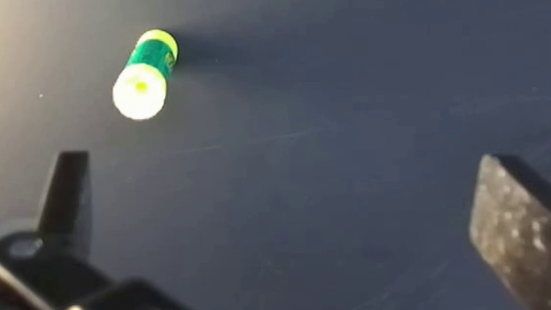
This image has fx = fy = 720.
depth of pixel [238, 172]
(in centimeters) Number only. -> 57.1
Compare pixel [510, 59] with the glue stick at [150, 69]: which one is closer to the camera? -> glue stick at [150, 69]
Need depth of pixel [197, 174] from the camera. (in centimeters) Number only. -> 56.9
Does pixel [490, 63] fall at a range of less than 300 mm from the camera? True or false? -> false
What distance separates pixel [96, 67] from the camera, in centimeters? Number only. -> 53.1
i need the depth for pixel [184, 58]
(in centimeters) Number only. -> 53.3
